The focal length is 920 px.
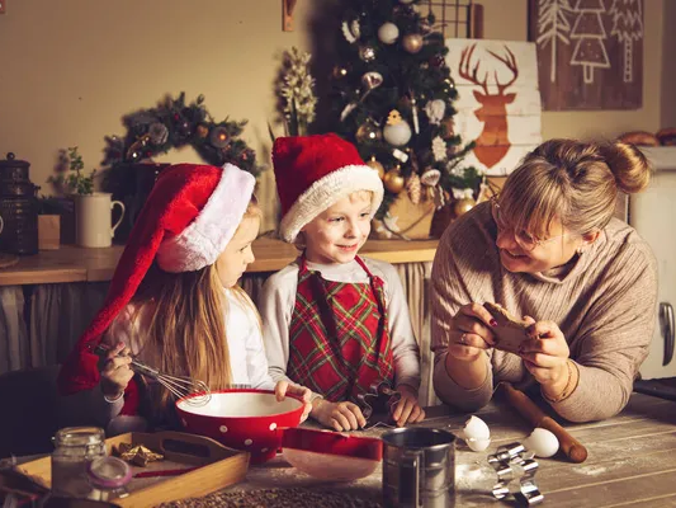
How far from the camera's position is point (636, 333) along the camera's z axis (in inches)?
70.4

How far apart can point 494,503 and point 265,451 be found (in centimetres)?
36

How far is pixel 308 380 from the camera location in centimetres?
215

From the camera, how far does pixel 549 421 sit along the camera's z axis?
157cm

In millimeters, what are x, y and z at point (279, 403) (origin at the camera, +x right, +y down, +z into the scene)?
(-97, 247, 1526)

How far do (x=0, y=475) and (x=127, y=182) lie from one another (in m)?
2.19

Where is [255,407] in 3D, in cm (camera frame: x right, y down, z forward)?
(-14, 26, 154)

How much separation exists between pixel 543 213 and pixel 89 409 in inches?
37.1

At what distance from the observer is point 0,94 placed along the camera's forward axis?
3153 millimetres

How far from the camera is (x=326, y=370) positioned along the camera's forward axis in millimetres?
2157

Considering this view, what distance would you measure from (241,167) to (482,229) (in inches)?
63.9

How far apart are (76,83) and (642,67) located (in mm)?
2548

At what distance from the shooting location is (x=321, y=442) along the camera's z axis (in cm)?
133

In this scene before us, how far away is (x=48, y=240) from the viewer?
3059mm

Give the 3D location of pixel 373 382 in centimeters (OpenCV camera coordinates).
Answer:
(8, 30, 214)

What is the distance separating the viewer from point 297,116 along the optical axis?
343 centimetres

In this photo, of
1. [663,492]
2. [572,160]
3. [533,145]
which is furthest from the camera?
[533,145]

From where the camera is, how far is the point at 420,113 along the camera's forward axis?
3.30m

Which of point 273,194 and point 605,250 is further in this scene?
point 273,194

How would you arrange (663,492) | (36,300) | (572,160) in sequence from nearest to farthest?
(663,492), (572,160), (36,300)

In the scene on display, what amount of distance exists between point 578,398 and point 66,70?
2299 millimetres

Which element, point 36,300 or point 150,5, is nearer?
point 36,300

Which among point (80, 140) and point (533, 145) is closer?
point (80, 140)
